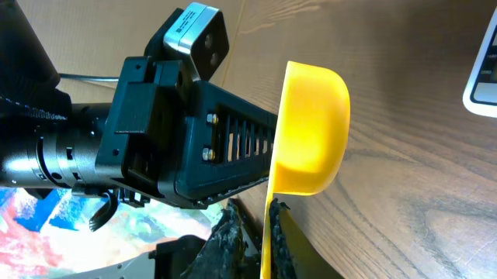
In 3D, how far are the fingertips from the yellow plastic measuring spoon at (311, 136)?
4.7 centimeters

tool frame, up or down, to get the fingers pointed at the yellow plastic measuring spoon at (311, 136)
up

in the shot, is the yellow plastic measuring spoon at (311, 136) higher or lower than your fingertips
higher

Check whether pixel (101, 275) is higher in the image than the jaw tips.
no

